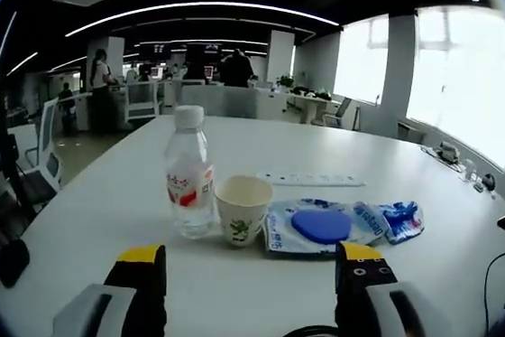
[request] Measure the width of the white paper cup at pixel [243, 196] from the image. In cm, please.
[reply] roughly 6 centimetres
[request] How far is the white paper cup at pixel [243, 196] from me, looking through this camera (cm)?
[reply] roughly 25 centimetres
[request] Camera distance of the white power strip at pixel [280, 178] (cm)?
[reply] roughly 43 centimetres
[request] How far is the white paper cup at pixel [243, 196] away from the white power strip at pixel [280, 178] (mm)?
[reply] roughly 191 millimetres
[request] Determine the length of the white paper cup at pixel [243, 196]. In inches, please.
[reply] roughly 4 inches
